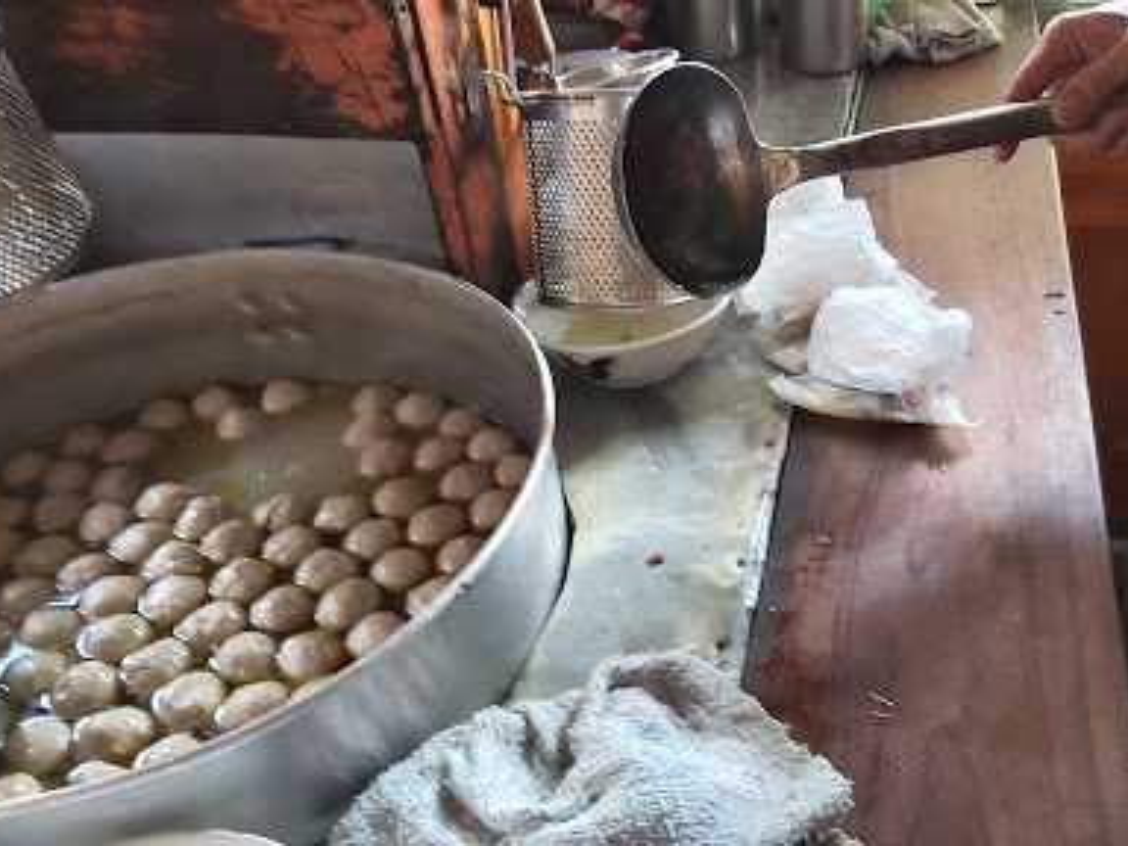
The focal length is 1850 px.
distance from the spot at pixel (x=856, y=665) to the metal ladle @ (x=741, y=174) is roughly 31.4 centimeters
The real-world distance between the white plastic bag @ (x=850, y=318) and the metal handle @ (x=938, y=136) is approximately 13.4 centimeters.
Relative to the camera, the metal ladle @ (x=741, y=174) sits at a depth of 112.7 centimeters.
For the spot at pixel (x=838, y=659) versus the metal strainer @ (x=588, y=189), the deeper object is the metal strainer @ (x=588, y=189).
The estimated depth of the spot at pixel (x=856, y=665) from the camera is 100.3 centimeters.
The metal handle @ (x=938, y=136) lies at roughly 109.0 centimeters from the camera.
